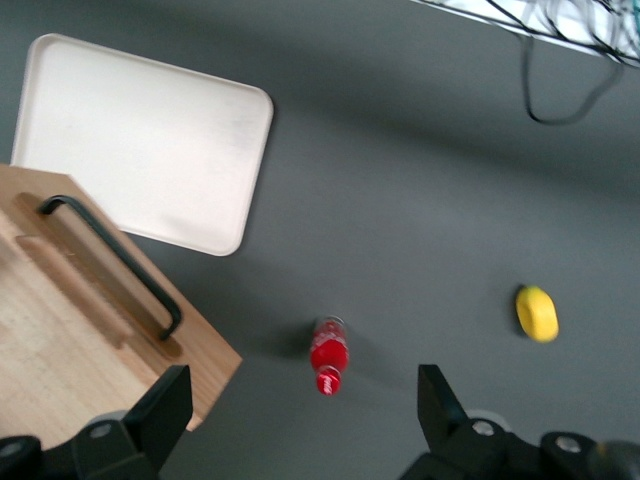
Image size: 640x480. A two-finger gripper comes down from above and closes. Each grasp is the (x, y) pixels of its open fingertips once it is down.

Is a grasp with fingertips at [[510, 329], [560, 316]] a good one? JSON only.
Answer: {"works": true}

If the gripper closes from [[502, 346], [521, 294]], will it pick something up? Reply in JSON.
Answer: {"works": false, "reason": "slips"}

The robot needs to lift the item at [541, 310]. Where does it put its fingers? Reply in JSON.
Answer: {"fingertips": [[526, 338], [541, 284]]}

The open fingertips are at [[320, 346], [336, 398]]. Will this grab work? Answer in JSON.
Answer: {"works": true}

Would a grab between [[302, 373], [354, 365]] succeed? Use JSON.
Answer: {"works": true}

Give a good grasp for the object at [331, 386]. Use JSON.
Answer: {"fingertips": [[309, 372], [348, 373]]}

